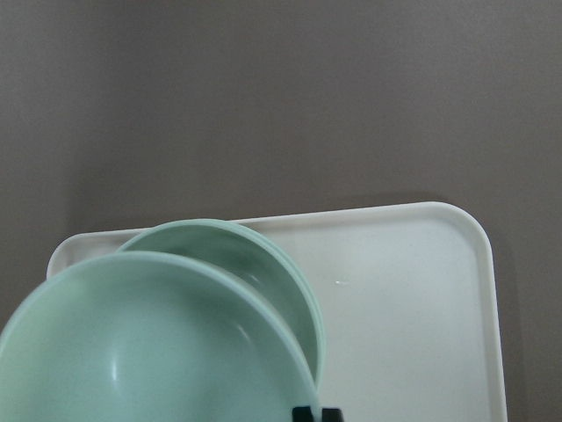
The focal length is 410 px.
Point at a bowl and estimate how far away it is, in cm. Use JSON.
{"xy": [229, 245], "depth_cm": 27.4}
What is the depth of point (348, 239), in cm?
26.8
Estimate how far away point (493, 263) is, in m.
0.25
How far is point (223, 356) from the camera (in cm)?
21.1
